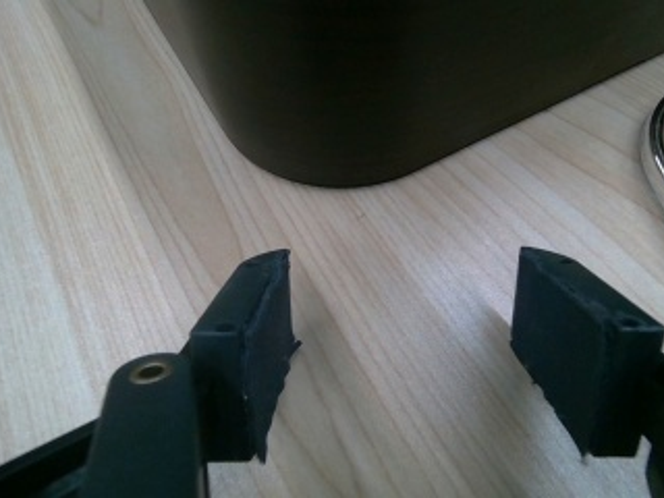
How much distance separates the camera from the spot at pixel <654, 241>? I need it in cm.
It's roughly 11.5 cm from the lens.
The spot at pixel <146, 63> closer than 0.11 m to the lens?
no
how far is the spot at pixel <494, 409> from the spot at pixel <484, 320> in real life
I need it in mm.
The distance is about 21 mm.
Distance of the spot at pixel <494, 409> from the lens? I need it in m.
The depth is 0.097 m.
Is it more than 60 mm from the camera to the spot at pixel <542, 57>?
yes
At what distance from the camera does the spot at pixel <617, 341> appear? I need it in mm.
Roughly 59 mm from the viewpoint.
